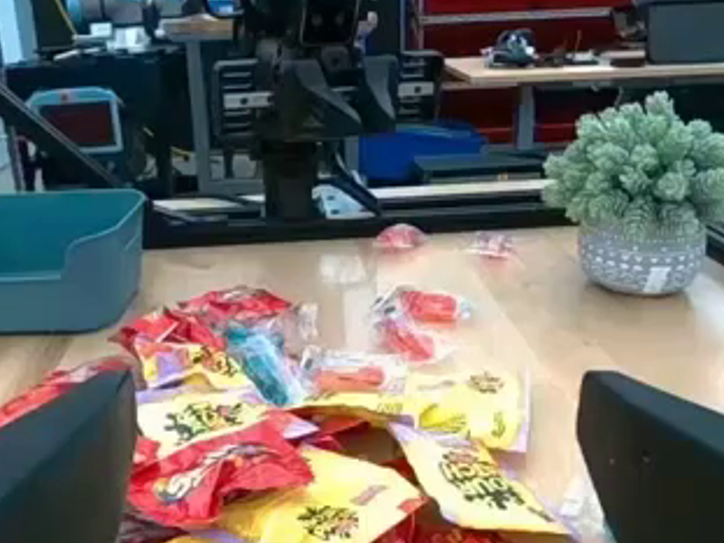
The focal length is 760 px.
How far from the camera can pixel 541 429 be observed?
44.0 cm

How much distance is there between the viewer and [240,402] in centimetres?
39.8

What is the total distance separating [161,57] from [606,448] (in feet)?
8.860

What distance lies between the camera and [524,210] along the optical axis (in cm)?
79.2

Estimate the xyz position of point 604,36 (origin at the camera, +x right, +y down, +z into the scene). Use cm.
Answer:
(90.3, -88.6, 293.9)

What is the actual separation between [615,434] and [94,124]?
2.850m

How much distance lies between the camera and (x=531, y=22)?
2.902 meters

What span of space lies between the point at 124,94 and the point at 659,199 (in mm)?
2425

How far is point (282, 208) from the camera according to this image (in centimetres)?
75.1

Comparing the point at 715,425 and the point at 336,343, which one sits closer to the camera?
the point at 715,425

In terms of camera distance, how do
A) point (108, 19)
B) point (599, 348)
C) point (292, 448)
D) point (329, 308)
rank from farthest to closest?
1. point (108, 19)
2. point (329, 308)
3. point (599, 348)
4. point (292, 448)

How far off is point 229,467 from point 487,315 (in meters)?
0.317

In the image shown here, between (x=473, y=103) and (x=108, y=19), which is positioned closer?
(x=108, y=19)

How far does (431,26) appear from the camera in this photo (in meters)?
2.886

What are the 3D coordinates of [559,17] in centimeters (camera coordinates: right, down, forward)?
(73.0, -94.7, 289.3)

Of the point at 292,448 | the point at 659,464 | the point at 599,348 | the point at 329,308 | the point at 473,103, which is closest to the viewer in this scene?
the point at 659,464

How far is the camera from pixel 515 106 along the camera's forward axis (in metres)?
2.898

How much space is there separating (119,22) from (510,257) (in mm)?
2346

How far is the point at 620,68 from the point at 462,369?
7.252 ft

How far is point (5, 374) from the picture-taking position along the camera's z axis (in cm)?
49.8

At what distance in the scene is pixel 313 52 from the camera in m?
0.576

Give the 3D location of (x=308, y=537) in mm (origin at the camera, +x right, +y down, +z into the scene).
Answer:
(-21, 103, 292)

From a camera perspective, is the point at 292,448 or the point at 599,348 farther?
the point at 599,348
